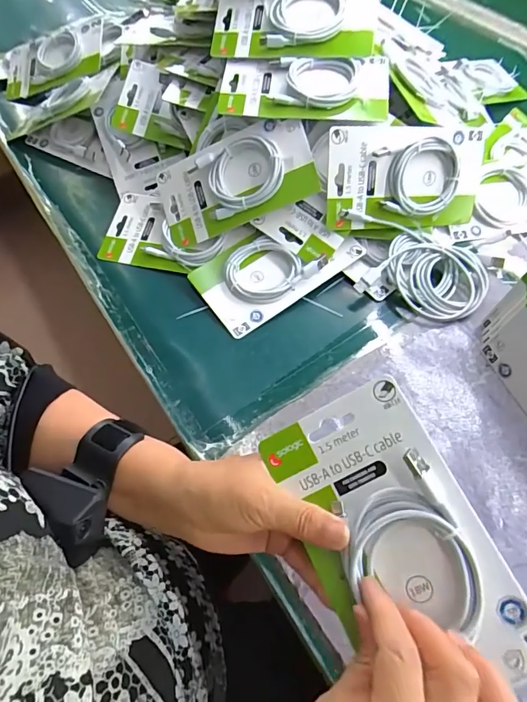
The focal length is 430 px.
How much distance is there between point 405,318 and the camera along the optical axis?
45.4 centimetres

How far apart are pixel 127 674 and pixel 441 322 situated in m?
0.40

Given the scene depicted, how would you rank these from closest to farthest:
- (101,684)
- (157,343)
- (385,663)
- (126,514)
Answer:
(385,663)
(101,684)
(126,514)
(157,343)

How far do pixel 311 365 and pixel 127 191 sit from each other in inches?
13.38

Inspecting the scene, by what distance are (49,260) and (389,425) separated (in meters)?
1.71

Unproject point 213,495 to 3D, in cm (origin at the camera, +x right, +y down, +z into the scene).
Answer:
(-3.2, 9.1, 26.8)

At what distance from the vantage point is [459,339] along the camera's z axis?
0.43m

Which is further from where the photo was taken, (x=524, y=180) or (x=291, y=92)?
(x=524, y=180)

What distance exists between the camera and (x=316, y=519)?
0.26m

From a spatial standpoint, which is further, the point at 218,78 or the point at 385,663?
the point at 218,78

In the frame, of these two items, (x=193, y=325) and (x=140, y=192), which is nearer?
(x=193, y=325)

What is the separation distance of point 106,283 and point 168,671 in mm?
373

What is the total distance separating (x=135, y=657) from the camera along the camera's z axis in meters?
0.26

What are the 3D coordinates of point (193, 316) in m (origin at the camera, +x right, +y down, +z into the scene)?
(-0.075, -0.037, 0.457)

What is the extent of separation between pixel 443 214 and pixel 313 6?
273mm

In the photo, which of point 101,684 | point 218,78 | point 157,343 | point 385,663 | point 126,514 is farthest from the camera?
point 218,78

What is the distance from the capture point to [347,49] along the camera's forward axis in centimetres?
46.4

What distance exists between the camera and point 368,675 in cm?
21.5

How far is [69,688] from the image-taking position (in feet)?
0.62

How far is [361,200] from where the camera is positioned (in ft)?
1.49

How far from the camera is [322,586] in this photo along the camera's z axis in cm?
27.0

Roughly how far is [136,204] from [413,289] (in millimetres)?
348

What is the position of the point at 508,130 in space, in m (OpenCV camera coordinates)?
(0.324, -0.292, 0.564)
